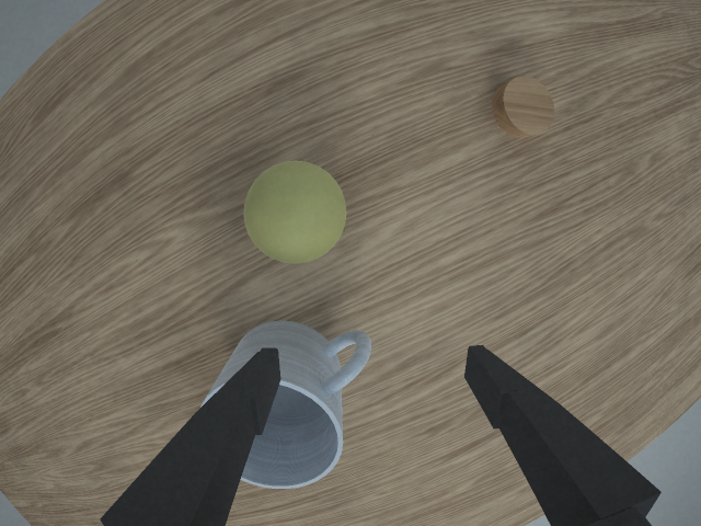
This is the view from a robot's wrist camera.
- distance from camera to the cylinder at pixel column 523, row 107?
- Depth: 228 mm.
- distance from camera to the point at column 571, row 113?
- Depth: 250 mm.
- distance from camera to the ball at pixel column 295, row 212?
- Depth: 194 mm.
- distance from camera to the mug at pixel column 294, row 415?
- Depth: 288 mm.
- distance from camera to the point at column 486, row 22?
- Depth: 233 mm.
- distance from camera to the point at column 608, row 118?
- Depth: 251 mm.
